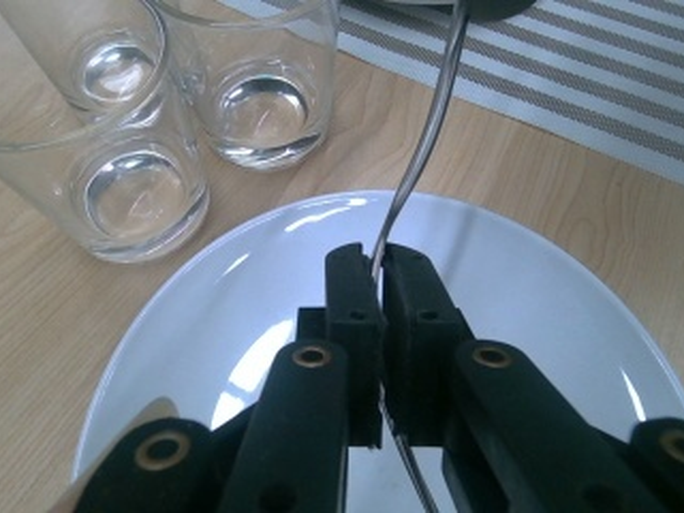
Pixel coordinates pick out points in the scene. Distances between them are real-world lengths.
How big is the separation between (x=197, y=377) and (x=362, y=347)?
0.110 meters

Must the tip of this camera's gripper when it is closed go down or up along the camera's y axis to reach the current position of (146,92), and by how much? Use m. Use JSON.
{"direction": "up", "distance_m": 0.055}

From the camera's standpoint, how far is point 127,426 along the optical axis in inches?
5.89

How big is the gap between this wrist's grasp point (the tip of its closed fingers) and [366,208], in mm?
80

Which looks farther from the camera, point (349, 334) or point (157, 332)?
point (157, 332)

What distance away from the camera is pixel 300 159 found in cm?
22.5

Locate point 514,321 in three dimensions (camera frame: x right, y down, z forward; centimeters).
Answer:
(6.8, 2.6, 18.6)

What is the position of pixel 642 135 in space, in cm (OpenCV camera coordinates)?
(15.4, -6.2, 24.2)

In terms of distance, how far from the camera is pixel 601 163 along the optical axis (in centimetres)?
23.3

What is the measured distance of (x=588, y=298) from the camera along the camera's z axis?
0.579 feet

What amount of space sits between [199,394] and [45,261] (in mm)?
95

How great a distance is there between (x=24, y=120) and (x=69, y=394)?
0.110 m

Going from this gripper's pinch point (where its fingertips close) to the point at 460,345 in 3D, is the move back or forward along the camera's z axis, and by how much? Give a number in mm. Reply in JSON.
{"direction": "back", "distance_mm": 39}

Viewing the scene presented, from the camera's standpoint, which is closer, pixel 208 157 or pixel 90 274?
pixel 90 274

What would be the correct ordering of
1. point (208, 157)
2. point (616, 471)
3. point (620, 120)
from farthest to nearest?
point (620, 120) > point (208, 157) > point (616, 471)

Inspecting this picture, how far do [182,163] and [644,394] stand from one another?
18.4cm

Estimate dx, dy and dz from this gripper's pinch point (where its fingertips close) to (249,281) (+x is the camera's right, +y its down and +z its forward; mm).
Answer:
(-42, 2, 67)

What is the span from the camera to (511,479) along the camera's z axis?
5.1 cm

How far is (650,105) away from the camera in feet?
0.825

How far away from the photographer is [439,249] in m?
0.191

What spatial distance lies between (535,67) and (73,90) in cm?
23.7

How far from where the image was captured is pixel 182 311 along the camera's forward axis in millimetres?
169

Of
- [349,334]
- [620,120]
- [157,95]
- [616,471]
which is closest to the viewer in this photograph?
[616,471]

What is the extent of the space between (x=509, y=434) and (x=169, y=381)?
0.454 feet

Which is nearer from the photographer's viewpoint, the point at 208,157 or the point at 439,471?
the point at 439,471

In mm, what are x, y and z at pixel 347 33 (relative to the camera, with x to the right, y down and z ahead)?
(3, -129, 266)

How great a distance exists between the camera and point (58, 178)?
0.137 meters
